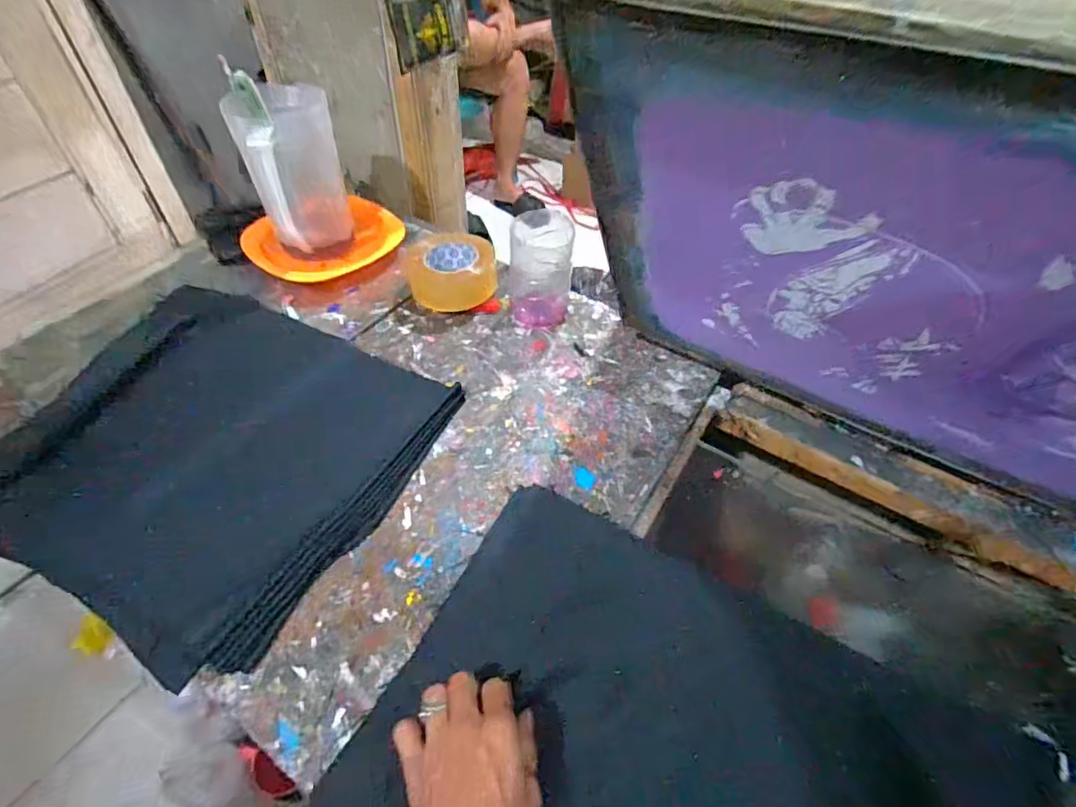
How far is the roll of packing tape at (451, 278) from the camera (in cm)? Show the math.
Edges: (405, 273), (497, 273)
True size ≈ 13.8 cm
Size in pixels = 497 − 405 = 92 px
Focal length ≈ 530 px
Depth = focal length × true size / size in pixels = 530 × 13.8 / 92 = 79.5 cm
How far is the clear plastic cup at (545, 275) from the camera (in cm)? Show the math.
Edges: (544, 208), (537, 328)
True size ≈ 16.5 cm
Size in pixels = √((544 − 537)² + (328 − 208)²) = 120 px
Depth = focal length × true size / size in pixels = 530 × 16.5 / 120 = 72.9 cm
